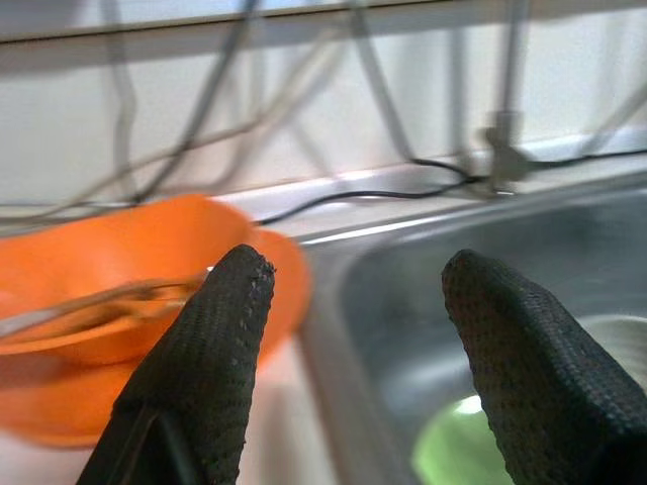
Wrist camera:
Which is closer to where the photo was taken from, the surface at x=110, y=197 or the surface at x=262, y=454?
the surface at x=262, y=454

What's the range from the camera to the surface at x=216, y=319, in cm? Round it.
roughly 7 cm

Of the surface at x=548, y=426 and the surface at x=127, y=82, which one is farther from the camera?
the surface at x=127, y=82

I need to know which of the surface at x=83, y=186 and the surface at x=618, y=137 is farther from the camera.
the surface at x=618, y=137

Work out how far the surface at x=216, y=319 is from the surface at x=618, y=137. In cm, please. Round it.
roughly 63 cm

